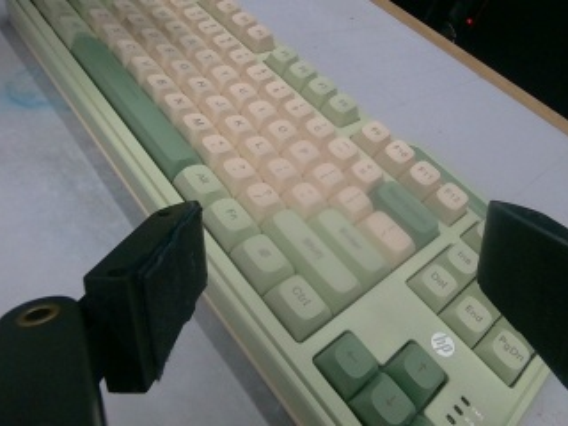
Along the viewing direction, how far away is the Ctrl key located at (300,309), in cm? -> 14.5cm
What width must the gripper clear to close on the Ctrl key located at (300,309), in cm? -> 1.7cm
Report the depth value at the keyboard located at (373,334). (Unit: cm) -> 15.3cm
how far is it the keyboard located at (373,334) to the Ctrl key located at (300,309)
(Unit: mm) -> 32mm
